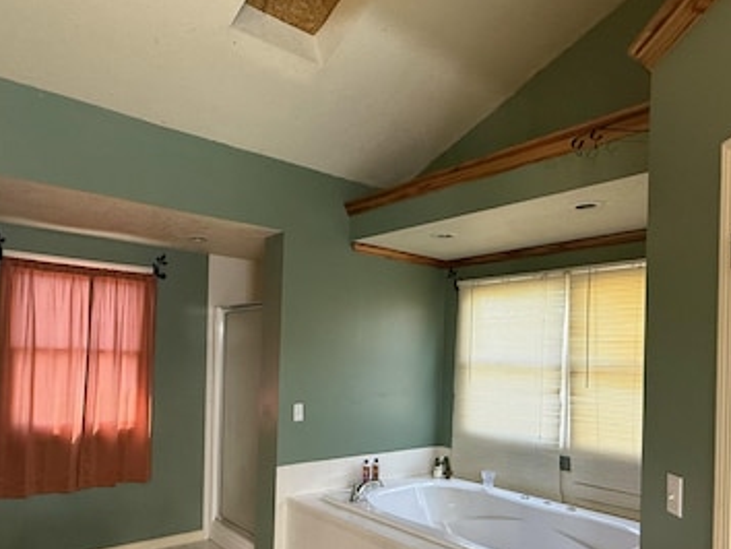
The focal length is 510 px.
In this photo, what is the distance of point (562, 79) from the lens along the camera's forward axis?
10.5 feet

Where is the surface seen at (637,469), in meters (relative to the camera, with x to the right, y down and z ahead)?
(1.55, 1.16, 3.00)

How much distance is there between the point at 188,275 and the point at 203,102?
1538 millimetres

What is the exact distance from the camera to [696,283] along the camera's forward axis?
154cm

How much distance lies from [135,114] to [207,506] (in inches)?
113

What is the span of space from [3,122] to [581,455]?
3652mm

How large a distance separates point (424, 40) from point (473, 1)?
267 mm

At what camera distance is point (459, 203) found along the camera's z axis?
115 inches

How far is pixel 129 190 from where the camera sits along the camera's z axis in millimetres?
2605

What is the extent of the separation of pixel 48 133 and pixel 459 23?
2056 mm

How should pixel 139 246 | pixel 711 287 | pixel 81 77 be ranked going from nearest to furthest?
1. pixel 711 287
2. pixel 81 77
3. pixel 139 246

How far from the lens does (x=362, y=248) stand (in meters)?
3.64

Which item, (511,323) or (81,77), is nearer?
(81,77)

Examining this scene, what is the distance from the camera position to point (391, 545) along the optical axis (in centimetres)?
242

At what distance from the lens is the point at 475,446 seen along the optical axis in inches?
149

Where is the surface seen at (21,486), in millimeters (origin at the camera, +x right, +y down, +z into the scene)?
(-2217, 1361, 2894)

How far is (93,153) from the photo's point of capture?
2.52 metres

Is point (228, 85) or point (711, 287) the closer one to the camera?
point (711, 287)

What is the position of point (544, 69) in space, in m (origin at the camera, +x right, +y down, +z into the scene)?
(0.99, -1.13, 3.29)

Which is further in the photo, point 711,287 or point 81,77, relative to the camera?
point 81,77

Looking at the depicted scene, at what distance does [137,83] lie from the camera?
2.50 m

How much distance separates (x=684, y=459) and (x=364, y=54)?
224cm

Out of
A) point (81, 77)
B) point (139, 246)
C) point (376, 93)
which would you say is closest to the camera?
point (81, 77)
